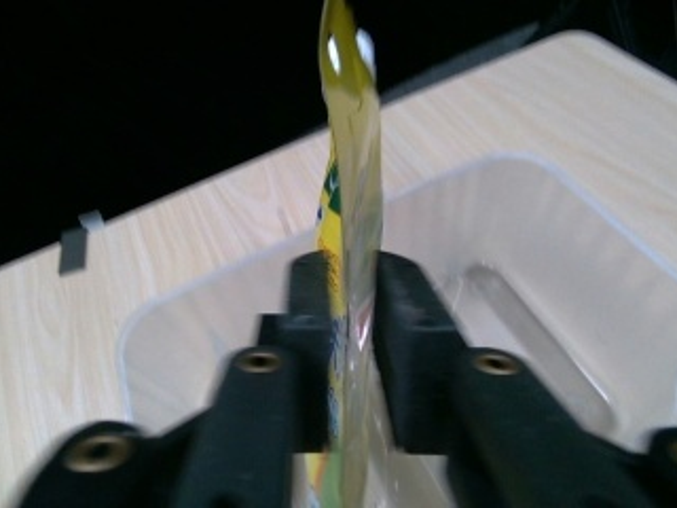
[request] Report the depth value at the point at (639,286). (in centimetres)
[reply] 22.0 cm, roughly.
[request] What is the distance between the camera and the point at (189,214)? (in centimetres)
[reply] The point at (189,214) sits about 37.5 cm away.
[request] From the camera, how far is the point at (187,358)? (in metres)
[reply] Maybe 0.252 m.
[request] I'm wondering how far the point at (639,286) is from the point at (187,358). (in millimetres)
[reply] The distance is about 229 mm.
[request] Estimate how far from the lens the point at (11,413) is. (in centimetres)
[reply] Approximately 28.7 cm.
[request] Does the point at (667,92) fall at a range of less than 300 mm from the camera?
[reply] Nope.
